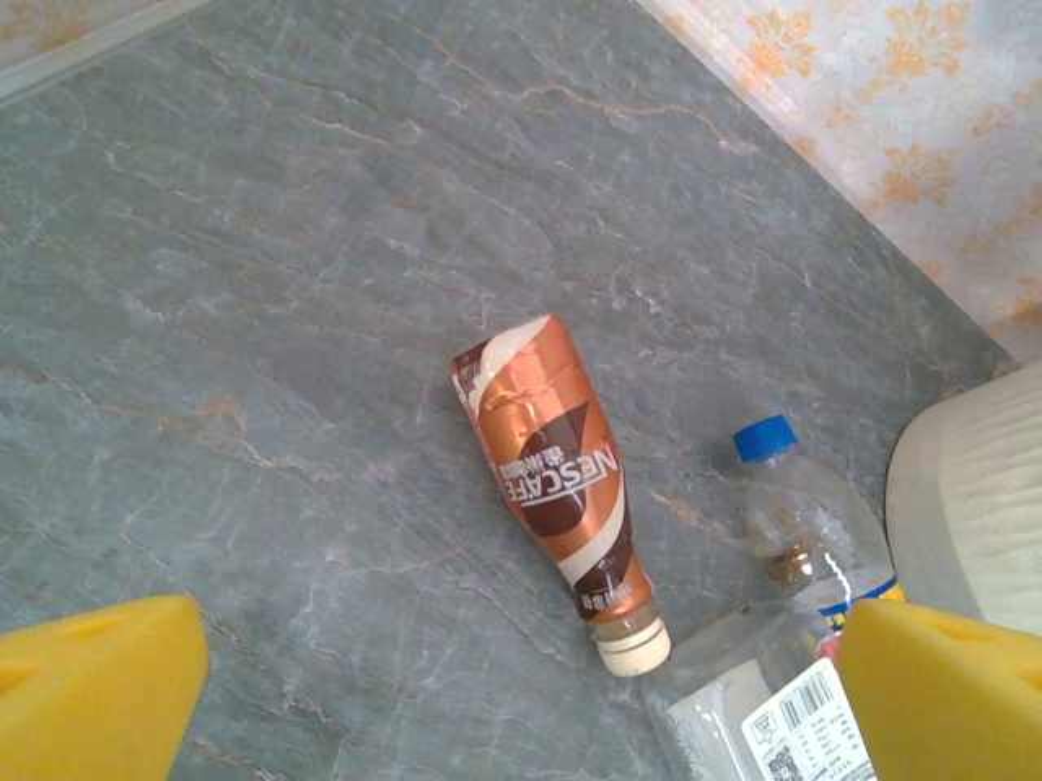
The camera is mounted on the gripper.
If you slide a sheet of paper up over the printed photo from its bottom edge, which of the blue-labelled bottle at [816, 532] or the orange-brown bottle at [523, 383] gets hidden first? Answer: the blue-labelled bottle
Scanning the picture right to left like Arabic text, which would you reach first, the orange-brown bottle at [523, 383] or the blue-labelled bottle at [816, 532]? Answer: the blue-labelled bottle
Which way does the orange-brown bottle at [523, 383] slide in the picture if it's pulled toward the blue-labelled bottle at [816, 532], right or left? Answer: right
